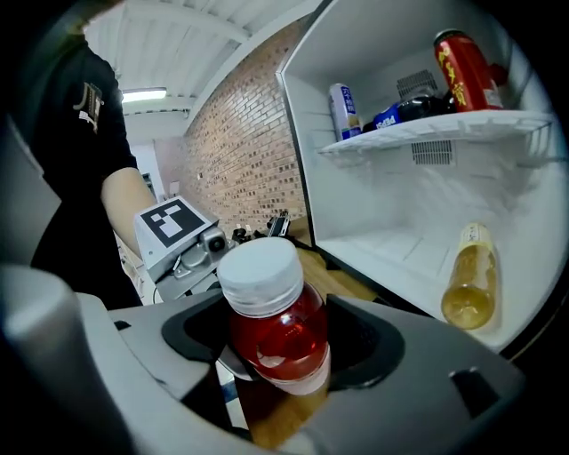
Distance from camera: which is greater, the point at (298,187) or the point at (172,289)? The point at (298,187).
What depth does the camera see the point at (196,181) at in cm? 269 cm.
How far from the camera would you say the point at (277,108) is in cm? 108 cm.
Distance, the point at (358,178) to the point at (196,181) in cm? 335 cm.
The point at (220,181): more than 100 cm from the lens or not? Yes.
